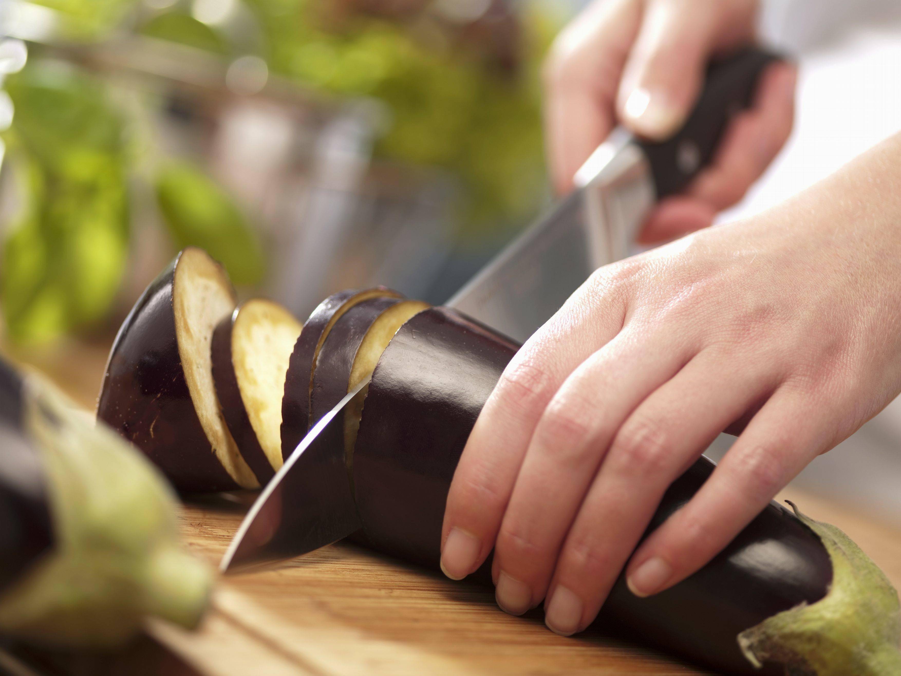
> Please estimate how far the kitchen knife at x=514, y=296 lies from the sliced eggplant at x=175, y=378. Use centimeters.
My estimate is 12.1 centimeters.
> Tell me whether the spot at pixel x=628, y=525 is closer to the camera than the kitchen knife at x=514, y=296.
yes
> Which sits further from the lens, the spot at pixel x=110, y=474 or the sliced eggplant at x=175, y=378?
Farther: the sliced eggplant at x=175, y=378
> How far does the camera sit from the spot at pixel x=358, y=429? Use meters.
I'd estimate 0.331 meters.
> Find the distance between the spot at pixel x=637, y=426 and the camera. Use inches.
The camera is 11.6 inches from the spot at pixel x=637, y=426.
